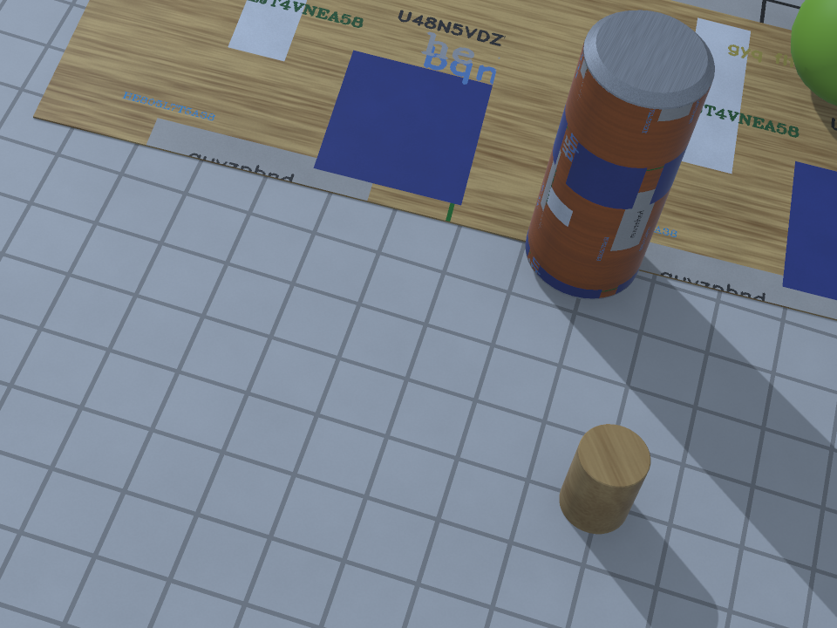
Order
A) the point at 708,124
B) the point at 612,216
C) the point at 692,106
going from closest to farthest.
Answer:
the point at 692,106 < the point at 612,216 < the point at 708,124

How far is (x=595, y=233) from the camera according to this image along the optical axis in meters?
0.72

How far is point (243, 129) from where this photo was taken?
31.23 inches

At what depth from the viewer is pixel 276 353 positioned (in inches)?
28.47

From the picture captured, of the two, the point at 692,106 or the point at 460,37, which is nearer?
the point at 692,106

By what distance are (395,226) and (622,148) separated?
0.446 ft

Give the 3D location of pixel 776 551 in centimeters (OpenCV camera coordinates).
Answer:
(14.7, 9.8, 69.9)

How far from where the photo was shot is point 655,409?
732 millimetres

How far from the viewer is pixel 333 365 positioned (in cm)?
72.4

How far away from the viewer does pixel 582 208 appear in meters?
0.71

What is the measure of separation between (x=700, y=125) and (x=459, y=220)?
0.464 feet

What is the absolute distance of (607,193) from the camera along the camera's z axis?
0.70 metres

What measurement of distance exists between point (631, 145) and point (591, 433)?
115 mm

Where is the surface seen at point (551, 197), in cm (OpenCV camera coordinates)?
(5.7, -5.0, 72.4)

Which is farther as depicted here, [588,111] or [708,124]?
[708,124]

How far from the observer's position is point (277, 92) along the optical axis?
81.0cm

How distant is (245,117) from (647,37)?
21.4 cm
